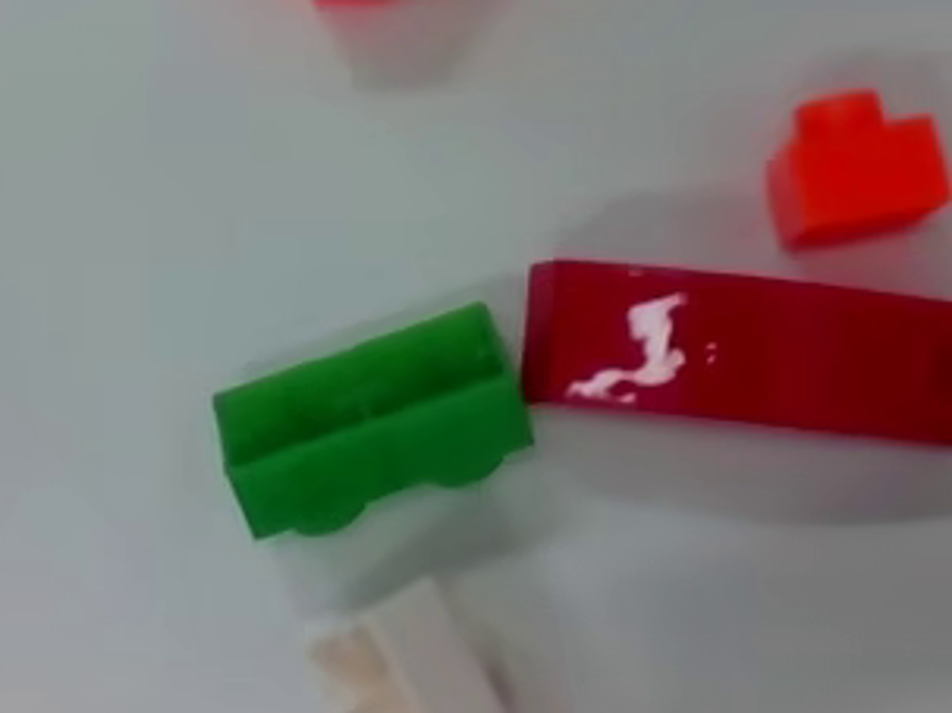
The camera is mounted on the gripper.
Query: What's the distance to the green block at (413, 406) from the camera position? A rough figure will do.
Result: 8 inches
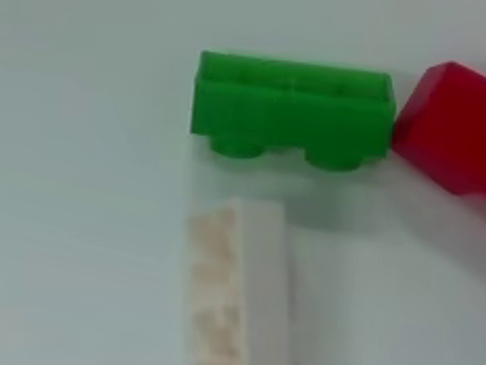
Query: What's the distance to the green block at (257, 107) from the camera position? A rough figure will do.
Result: 8 inches
